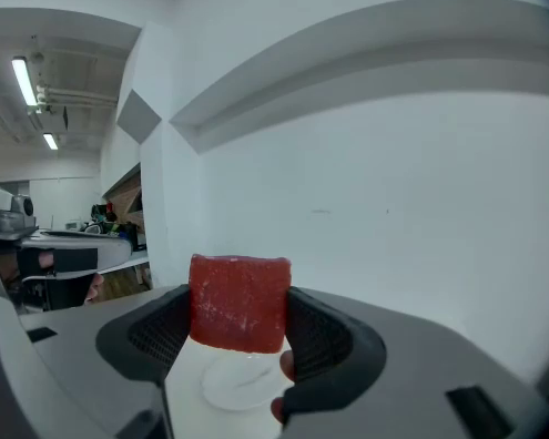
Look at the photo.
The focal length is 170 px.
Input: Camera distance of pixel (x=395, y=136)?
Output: I'd estimate 356 mm.
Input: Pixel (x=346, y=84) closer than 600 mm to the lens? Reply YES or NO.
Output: YES.
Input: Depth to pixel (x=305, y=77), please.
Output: Approximately 426 mm.
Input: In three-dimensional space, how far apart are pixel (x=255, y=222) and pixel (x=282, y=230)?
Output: Straight line: 114 mm.
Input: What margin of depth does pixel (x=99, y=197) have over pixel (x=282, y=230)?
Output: by 3099 mm
